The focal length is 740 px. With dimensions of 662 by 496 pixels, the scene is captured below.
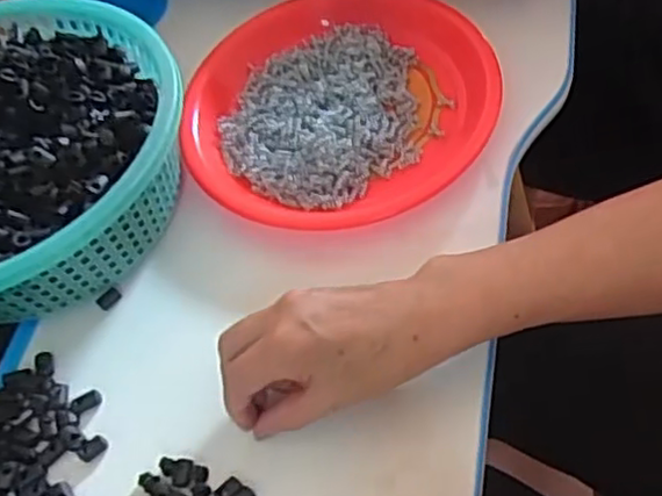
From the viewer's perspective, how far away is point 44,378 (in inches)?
20.09

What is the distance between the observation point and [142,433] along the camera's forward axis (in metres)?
0.474

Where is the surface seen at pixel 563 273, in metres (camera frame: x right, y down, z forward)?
(0.127, 0.014, 0.383)

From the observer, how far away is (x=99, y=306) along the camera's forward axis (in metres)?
0.530

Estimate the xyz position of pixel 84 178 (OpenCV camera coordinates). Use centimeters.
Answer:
(-14.3, -4.4, 49.3)

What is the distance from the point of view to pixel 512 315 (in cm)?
39.1

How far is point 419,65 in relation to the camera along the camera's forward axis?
0.576m

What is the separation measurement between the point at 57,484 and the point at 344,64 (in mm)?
336

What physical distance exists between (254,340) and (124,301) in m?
0.151

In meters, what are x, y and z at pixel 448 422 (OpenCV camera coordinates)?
(0.069, 0.097, 0.413)

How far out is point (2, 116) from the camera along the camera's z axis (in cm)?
54.5

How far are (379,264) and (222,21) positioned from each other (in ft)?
1.100

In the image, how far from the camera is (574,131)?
0.822 metres

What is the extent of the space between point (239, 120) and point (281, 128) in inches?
1.69

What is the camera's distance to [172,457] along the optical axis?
0.460 metres

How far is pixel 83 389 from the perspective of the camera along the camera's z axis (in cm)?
49.9

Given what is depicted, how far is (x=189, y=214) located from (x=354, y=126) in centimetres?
12.9

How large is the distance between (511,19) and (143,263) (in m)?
0.375
